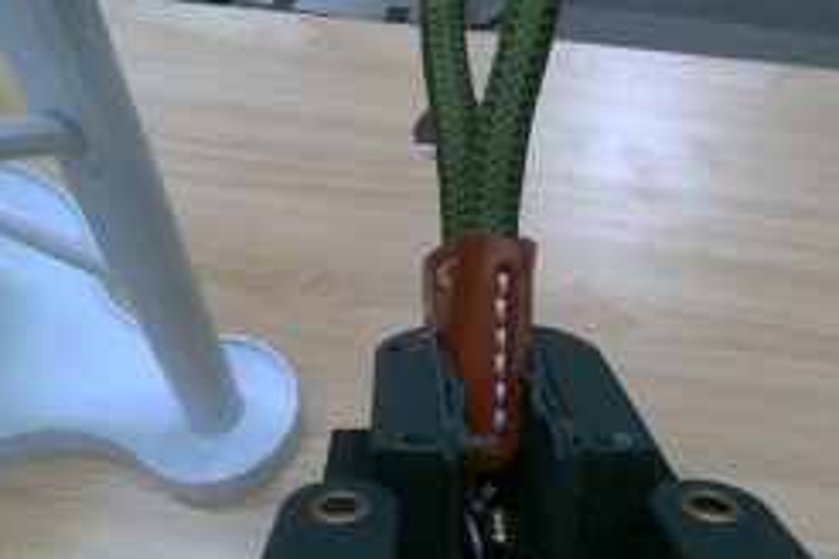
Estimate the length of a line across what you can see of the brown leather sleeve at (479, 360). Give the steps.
True size ≈ 3.0 cm
Opposite edges: (479, 233), (479, 468)
Apparent size = 468 - 233 = 235 px
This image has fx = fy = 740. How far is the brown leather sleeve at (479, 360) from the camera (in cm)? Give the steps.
Depth = focal length × true size / apparent size = 740 × 3.0 / 235 = 9.4 cm
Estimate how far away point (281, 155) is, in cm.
34.6
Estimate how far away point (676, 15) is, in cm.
153.4
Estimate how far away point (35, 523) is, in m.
0.243
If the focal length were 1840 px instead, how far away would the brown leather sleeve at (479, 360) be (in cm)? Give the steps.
Depth = focal length × true size / apparent size = 1840 × 3.0 / 235 = 23.5 cm
